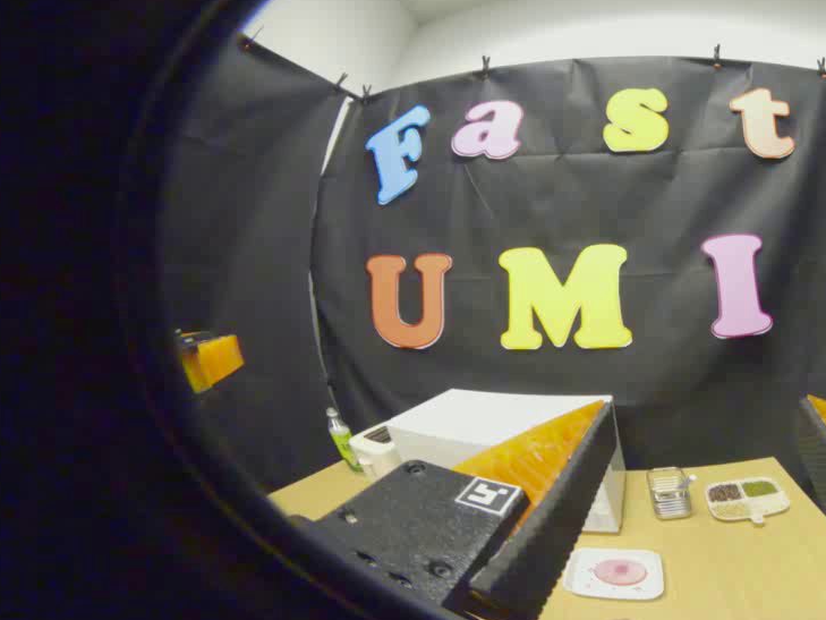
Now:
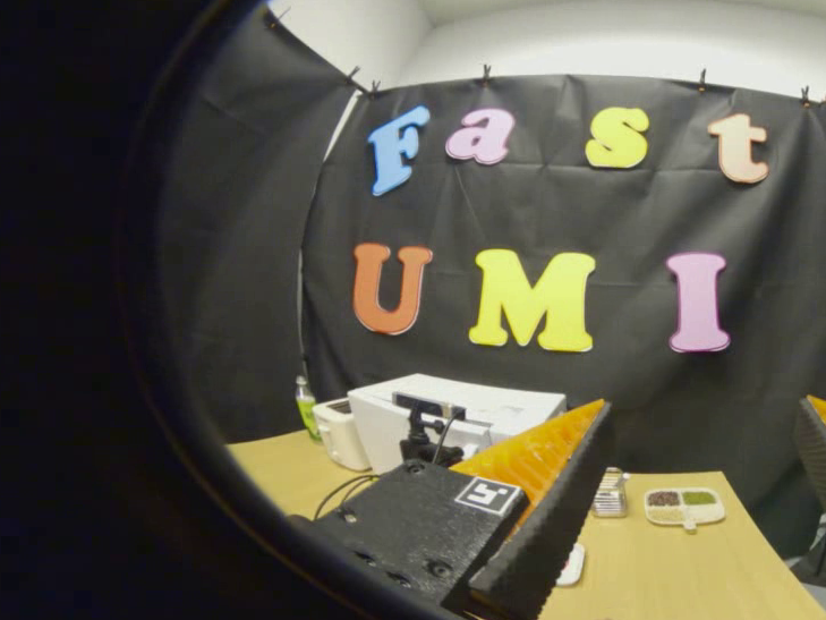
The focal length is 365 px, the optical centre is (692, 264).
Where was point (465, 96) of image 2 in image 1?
[465, 91]
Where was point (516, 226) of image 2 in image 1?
[537, 221]
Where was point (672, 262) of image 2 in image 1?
[707, 246]
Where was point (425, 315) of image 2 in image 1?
[452, 325]
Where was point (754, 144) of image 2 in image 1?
[777, 118]
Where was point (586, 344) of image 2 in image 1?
[625, 338]
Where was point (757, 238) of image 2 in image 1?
[790, 214]
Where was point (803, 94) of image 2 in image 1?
[820, 66]
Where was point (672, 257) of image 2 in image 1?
[706, 241]
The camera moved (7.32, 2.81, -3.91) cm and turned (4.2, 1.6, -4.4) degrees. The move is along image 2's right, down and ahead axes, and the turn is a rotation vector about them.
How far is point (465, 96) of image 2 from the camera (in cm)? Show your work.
Same point in image 1: (465, 91)
Lens distortion: too large to triangulate
Depth by eye ≈ 100.4 cm
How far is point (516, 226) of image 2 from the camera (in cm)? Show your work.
Same point in image 1: (537, 221)
Lens distortion: too large to triangulate
Depth by eye ≈ 98.8 cm
